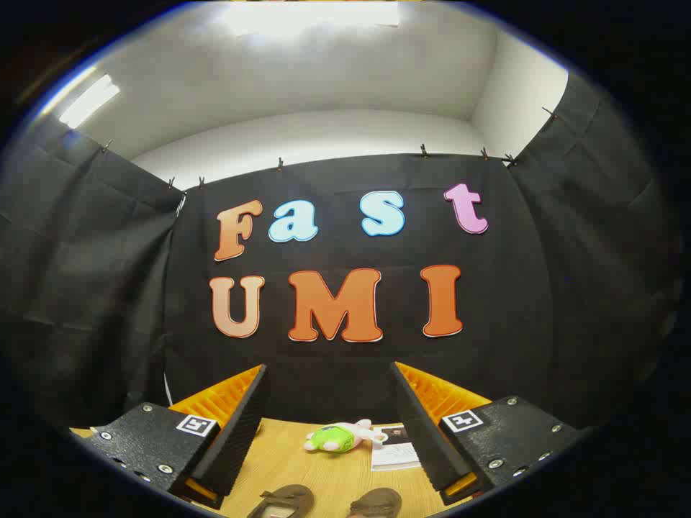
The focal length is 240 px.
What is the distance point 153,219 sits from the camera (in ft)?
3.319

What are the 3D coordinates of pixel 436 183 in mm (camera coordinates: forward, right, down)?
(1060, 456, -434)

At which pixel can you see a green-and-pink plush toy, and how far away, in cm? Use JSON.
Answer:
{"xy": [340, 437], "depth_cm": 42.7}

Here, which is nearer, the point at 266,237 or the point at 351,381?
the point at 351,381

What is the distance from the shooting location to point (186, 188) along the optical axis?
4.490 ft

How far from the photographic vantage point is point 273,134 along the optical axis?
184.5 centimetres

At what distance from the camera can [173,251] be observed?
105.0 centimetres

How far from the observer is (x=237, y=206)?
1.152 meters

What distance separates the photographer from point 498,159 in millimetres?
1102

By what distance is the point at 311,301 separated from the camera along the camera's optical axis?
90.4 cm

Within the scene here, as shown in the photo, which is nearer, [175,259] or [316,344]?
[316,344]

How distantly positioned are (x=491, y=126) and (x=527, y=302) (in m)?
2.191

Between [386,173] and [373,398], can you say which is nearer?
[373,398]

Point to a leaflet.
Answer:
(394,450)

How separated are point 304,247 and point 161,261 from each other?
80.4 cm

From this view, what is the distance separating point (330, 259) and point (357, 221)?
22.6 cm

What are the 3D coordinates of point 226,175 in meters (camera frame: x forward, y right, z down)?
(1.371, -0.798, -0.669)

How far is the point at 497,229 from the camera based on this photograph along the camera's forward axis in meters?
0.932

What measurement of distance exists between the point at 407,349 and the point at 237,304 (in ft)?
2.421
